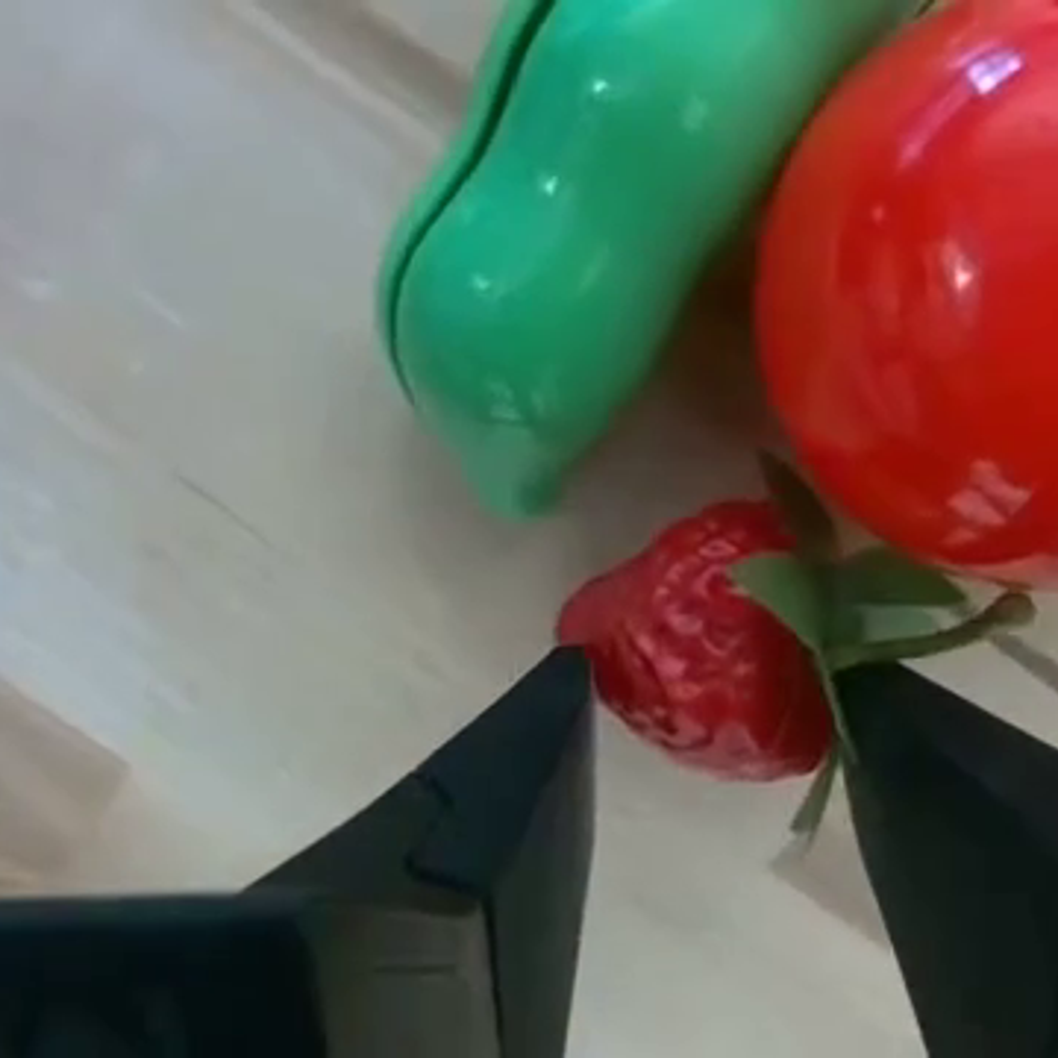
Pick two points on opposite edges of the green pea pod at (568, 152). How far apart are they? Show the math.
True span ≈ 2.8 cm
Opposite edges: (475, 84), (711, 258)
Span in pixels = √((711 - 475)² + (258 - 84)²) = 293 px
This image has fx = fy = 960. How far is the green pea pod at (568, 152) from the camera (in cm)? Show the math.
Depth = focal length × true span / span in pixels = 960 × 2.8 / 293 = 9.2 cm
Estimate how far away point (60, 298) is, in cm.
12.1
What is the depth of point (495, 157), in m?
0.089
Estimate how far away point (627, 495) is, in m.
0.121
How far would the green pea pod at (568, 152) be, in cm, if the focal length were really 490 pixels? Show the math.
Depth = focal length × true span / span in pixels = 490 × 2.8 / 293 = 4.7 cm
